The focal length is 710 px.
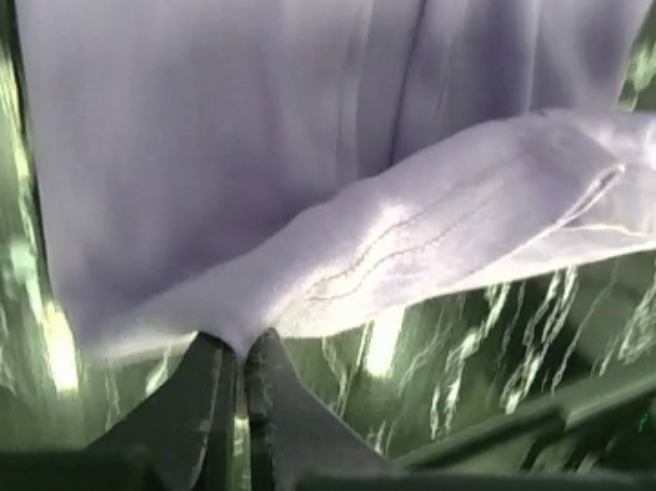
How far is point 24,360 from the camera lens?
0.759 ft

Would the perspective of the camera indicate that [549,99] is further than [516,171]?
Yes

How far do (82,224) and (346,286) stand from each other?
0.309ft

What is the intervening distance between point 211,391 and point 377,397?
0.909 feet

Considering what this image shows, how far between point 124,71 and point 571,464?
49.0cm

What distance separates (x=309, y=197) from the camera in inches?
9.51

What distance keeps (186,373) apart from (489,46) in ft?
0.609

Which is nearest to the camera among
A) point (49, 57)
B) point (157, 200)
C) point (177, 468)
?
point (177, 468)

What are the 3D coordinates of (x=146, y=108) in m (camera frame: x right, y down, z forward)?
(-0.051, -0.038, 0.195)

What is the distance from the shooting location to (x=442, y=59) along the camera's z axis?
0.791 feet

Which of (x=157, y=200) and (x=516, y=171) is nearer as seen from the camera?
(x=516, y=171)

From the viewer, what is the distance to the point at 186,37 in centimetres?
18.7

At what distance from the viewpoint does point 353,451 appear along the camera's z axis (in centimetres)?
8.4

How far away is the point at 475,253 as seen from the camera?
0.183 meters

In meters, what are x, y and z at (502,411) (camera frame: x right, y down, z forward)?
(0.109, 0.105, 0.460)

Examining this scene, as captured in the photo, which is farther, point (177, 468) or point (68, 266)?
point (68, 266)

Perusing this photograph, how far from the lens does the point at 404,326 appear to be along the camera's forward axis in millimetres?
342

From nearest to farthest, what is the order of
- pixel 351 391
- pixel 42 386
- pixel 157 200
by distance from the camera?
1. pixel 157 200
2. pixel 42 386
3. pixel 351 391

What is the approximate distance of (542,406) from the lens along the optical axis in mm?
490

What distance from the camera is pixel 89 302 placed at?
22.9cm

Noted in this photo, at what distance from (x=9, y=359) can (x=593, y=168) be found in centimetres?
18.8

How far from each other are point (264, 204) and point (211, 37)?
0.207 feet

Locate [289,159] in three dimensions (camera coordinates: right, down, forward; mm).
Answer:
(-13, -28, 232)
